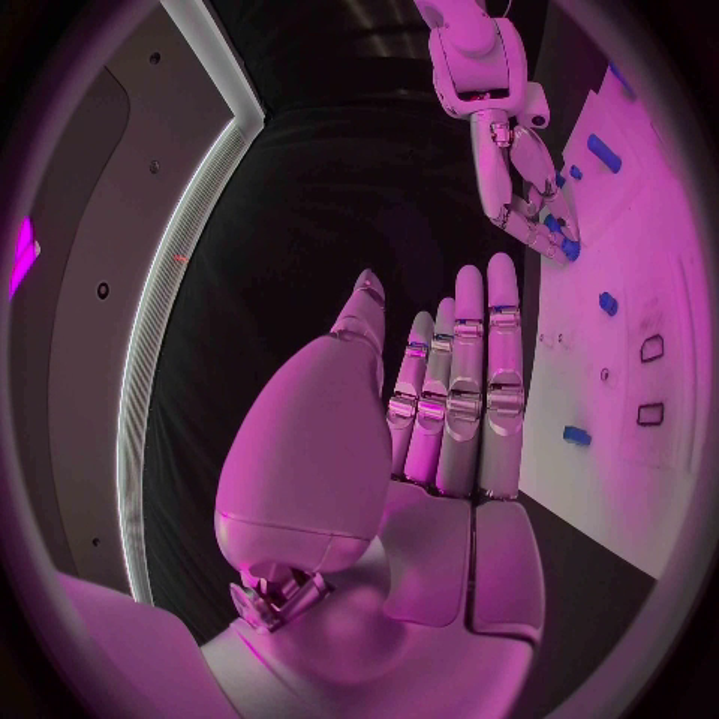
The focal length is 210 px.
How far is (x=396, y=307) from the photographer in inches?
23.79

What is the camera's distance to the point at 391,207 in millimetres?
650

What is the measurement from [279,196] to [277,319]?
0.505 meters

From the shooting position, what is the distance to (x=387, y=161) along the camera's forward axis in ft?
2.242

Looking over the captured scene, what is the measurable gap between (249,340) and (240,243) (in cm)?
42.0

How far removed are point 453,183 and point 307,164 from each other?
0.658 metres

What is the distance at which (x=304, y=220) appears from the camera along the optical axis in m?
0.723

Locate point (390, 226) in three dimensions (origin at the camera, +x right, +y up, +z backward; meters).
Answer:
(0.091, 0.369, -0.642)

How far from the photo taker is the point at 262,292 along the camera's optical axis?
2.379ft

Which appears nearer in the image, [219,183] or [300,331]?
[300,331]

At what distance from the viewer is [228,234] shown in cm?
84.1

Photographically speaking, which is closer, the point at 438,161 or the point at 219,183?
the point at 438,161

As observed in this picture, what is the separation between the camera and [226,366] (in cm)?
72.6

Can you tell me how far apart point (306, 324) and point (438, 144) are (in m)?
0.827

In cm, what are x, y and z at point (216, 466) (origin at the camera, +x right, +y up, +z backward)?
(-62.0, -35.6, -68.0)

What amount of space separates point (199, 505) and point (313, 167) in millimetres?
1362

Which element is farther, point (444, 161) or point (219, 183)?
point (219, 183)

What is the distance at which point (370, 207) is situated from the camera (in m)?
0.667

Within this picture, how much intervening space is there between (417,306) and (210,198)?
1.356m

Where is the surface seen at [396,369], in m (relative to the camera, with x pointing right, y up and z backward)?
(0.094, -0.019, -0.587)

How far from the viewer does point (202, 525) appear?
0.648 m
